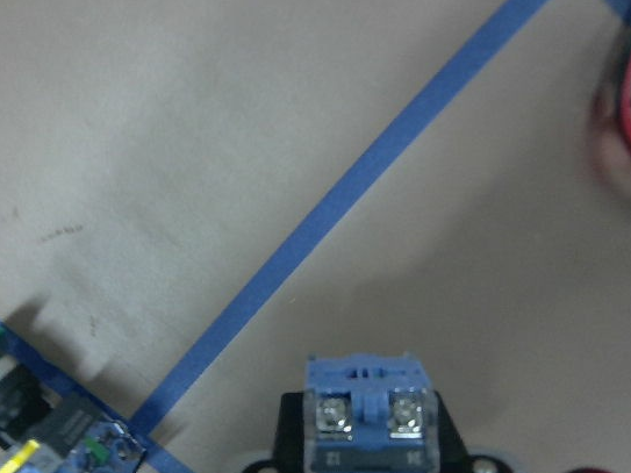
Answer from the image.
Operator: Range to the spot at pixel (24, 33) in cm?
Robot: 18.8
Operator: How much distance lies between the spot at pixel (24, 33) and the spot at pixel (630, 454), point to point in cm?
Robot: 27.9
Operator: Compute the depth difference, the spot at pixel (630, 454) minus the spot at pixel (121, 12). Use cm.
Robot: 3.1
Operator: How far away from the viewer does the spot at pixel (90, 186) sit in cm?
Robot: 20.0
